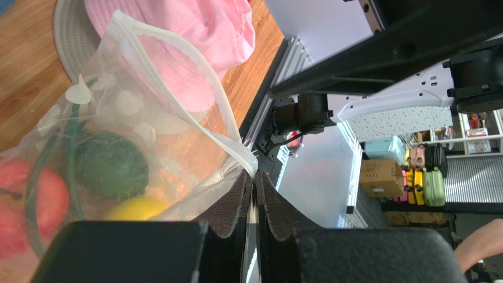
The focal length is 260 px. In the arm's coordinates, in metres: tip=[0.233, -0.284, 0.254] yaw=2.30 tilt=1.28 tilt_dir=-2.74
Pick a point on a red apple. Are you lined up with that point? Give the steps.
Red apple: pixel (53, 197)
Going straight down, the gripper lands at: (104, 192)
Gap right in the image ≈ -0.050 m
Gap up in the image ≈ -0.010 m
Image right, in the arm's axes = (cos(yaw), sin(yaw)) = (cos(2.30), sin(2.30)) = (-0.666, 0.746)
Image up, in the arm's axes = (-sin(yaw), cos(yaw)) = (-0.746, -0.666)
Move = gap right · image right + gap up · image up = -0.050 · (-0.666, 0.746) + (-0.010) · (-0.746, -0.666) = (0.041, -0.031) m
Target = tip + move = (0.233, -0.284) + (0.041, -0.031) = (0.274, -0.315) m
Length of the move = √(0.041² + (-0.031)²) = 0.051 m
Lined up (within 0.02 m)? 0.051 ≥ 0.02, so no
